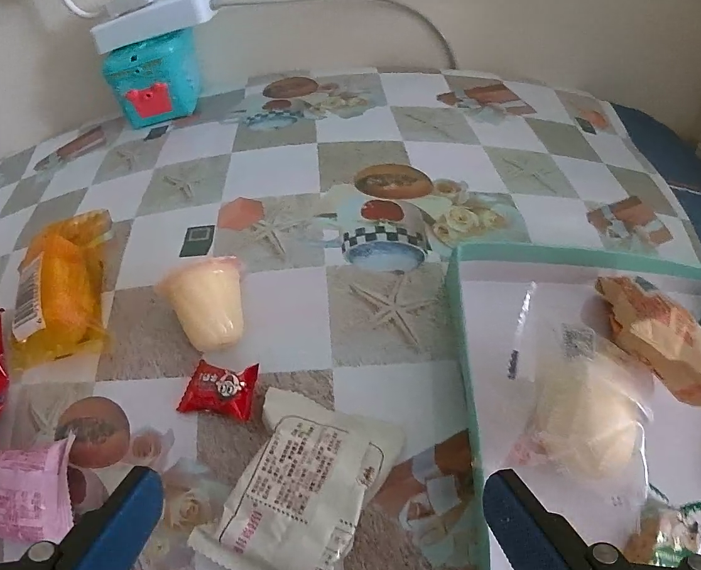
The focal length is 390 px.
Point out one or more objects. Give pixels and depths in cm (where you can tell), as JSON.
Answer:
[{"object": "white power strip", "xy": [153, 20]}, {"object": "tan wrapper", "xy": [658, 337]}, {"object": "teal-rimmed tray", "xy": [470, 366], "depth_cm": 15.0}, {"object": "teal box", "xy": [153, 74], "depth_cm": 27.6}]

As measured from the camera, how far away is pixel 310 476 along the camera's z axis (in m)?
0.14

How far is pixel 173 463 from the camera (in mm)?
152

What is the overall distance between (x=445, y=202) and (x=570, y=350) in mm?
141

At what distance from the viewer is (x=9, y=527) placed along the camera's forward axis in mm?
97

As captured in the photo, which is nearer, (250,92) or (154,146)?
(154,146)

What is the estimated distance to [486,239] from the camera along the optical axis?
231 millimetres

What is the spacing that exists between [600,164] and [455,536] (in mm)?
333

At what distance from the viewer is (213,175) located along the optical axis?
10.51 inches

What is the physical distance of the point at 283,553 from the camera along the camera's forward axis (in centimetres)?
11.5

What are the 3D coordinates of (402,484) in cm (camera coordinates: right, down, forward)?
(2.4, 8.5, 15.0)

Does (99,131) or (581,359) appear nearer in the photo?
(581,359)

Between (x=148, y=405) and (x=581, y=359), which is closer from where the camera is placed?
(x=581, y=359)

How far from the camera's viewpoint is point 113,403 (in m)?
0.17

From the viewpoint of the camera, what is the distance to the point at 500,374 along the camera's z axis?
14.6cm

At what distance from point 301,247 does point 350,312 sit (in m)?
0.05

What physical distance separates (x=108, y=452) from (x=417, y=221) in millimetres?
219

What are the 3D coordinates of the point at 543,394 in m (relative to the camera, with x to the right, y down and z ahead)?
(0.075, 0.039, 0.131)
